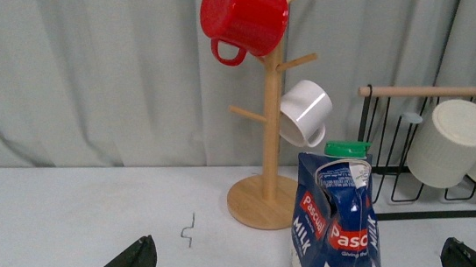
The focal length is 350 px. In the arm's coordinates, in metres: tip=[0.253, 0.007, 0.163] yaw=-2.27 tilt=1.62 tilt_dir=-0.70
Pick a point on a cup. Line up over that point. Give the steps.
Cup: at (244, 14)
Where the gripper would land: below the picture
Offset right in the picture ≈ -0.025 m
Offset up in the picture ≈ 0.287 m
Picture right, in the arm's axes = (cos(yaw), sin(yaw)) = (cos(-2.27), sin(-2.27)) = (-0.644, -0.765)
Picture up, in the arm's axes = (-sin(yaw), cos(yaw)) = (0.765, -0.644)
Move = offset right × picture right + offset up × picture up = -0.025 × (-0.644, -0.765) + 0.287 × (0.765, -0.644) = (0.236, -0.166) m
Target = tip + move = (0.253, 0.007) + (0.236, -0.166) = (0.489, -0.159) m
Length of the move = √(0.236² + (-0.166)²) = 0.289 m
Lined up before the move (within 0.02 m)? 0.289 ≥ 0.02, so no
